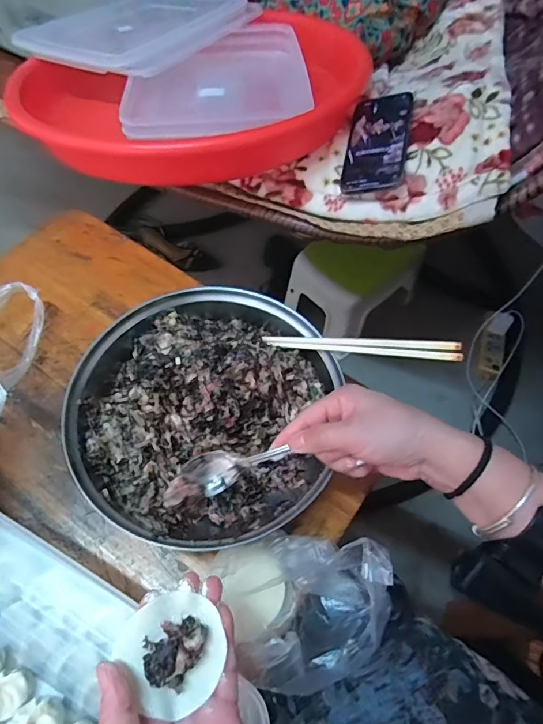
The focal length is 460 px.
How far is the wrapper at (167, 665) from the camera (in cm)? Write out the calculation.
Edge pixels: (145, 604), (203, 705)
Physical size across the view ≈ 7.5 cm
Size in pixels = √((203 - 145)² + (705 - 604)²) = 116 px
Depth = focal length · physical size / size in pixels = 460 · 7.5 / 116 = 29.7 cm
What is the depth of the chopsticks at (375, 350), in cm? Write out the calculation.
Edge pixels: (262, 338), (463, 352)
Physical size across the view ≈ 20.3 cm
Size in pixels = √((463 - 262)² + (352 - 338)²) = 201 px
Depth = focal length · physical size / size in pixels = 460 · 20.3 / 201 = 46.5 cm
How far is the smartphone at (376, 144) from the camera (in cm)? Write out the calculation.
Edge pixels: (389, 95), (369, 193)
Physical size across the view ≈ 13.1 cm
Size in pixels = √((389 - 369)² + (193 - 95)²) = 100 px
Depth = focal length · physical size / size in pixels = 460 · 13.1 / 100 = 60.3 cm
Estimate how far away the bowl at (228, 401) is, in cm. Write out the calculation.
Edge pixels: (69, 383), (344, 383)
Physical size across the view ≈ 28.5 cm
Size in pixels = 344 - 69 = 275 px
Depth = focal length · physical size / size in pixels = 460 · 28.5 / 275 = 47.7 cm
